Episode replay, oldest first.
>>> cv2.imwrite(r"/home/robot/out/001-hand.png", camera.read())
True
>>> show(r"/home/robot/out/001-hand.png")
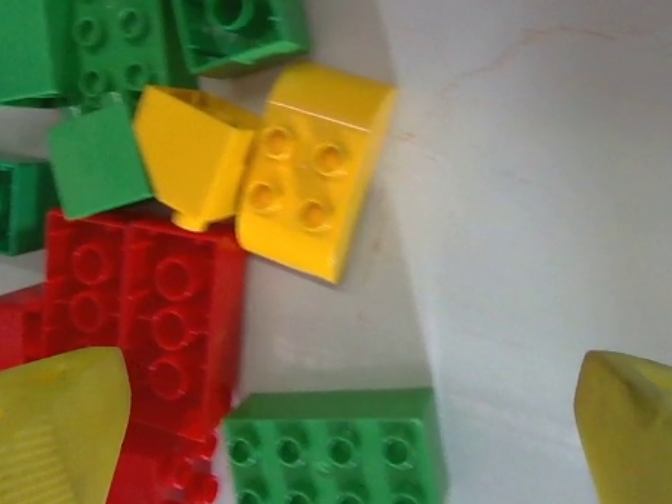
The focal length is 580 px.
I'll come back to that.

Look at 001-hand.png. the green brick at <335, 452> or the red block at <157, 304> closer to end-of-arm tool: The green brick.
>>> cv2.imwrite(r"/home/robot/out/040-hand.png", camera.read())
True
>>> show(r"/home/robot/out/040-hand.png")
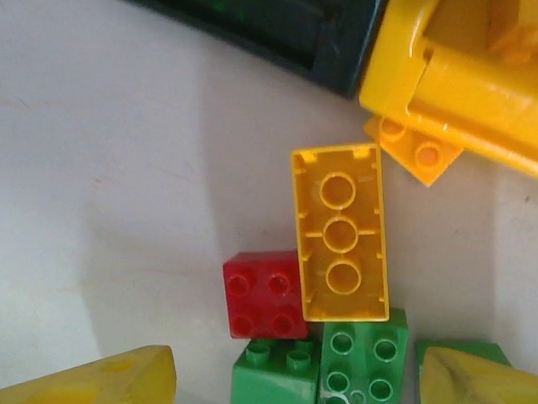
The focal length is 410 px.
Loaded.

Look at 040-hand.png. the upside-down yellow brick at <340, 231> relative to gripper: Right: 0.015 m, up: 0.001 m, forward: 0.064 m.
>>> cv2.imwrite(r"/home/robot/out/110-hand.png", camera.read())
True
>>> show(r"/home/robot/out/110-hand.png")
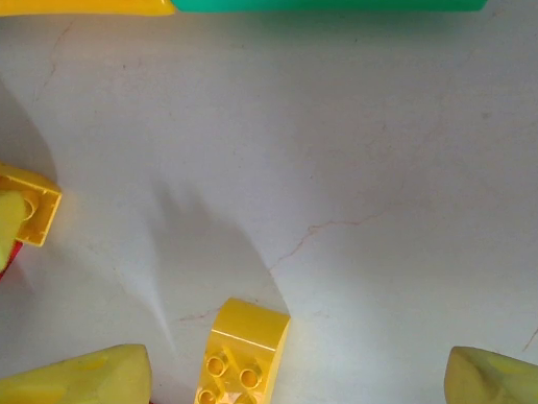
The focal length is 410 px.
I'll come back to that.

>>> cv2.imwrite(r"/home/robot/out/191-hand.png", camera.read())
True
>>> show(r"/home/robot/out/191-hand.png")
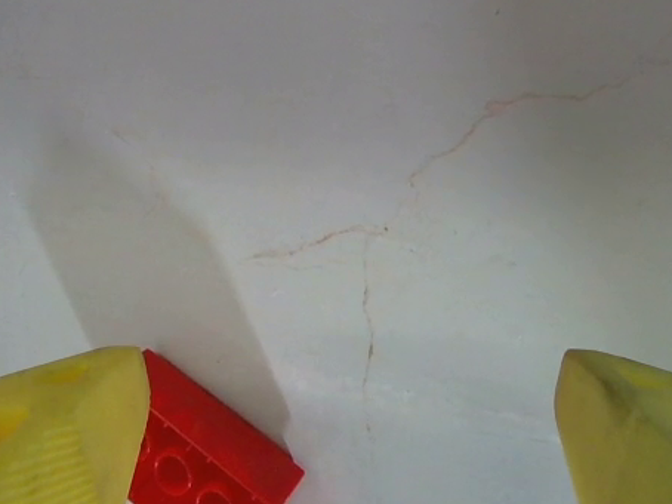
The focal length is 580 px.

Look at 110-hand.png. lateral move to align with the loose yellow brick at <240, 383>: Left: 0.025 m.
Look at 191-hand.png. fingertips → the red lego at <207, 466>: 0.095 m.
